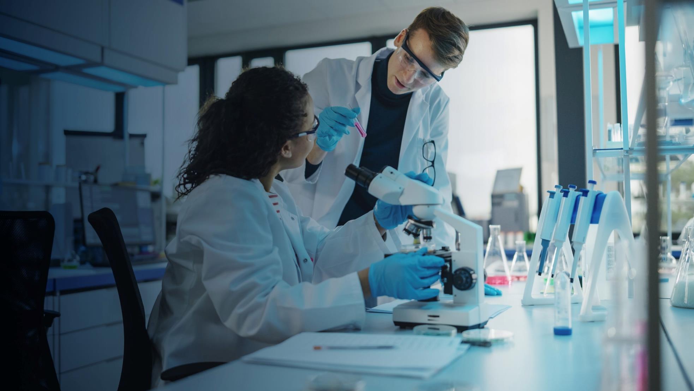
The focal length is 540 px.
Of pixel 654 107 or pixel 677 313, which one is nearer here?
pixel 654 107

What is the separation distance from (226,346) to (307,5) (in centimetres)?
398

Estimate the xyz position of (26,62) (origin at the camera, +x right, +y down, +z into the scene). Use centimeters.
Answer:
(-174, -72, 294)

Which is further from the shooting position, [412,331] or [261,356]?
[412,331]

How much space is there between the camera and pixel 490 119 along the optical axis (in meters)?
4.38

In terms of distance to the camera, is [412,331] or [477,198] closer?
[412,331]

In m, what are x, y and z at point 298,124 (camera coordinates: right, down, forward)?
(-0.12, -0.18, 1.37)

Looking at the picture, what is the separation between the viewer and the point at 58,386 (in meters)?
1.71

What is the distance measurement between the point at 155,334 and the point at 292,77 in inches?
27.8

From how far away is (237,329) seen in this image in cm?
104

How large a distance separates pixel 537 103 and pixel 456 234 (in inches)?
94.7

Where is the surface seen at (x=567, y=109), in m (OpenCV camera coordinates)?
(1.62, -0.64, 3.99)

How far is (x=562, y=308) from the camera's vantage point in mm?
1073

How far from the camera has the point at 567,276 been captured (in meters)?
1.09

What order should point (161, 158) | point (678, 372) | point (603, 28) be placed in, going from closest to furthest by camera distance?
point (678, 372), point (603, 28), point (161, 158)

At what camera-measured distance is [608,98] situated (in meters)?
3.91

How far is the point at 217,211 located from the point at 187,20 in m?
4.46

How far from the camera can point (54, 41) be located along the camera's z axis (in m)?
2.67

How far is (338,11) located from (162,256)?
2.62 m

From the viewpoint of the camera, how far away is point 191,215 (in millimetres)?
1126

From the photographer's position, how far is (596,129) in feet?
13.1

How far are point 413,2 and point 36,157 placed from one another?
3028 mm

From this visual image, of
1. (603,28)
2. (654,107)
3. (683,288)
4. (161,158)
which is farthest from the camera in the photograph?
(161,158)
